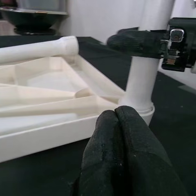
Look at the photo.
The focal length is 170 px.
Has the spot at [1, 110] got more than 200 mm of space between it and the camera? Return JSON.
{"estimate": true}
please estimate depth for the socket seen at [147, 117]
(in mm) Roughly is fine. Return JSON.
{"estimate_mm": 249}
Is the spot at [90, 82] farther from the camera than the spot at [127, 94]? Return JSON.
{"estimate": true}
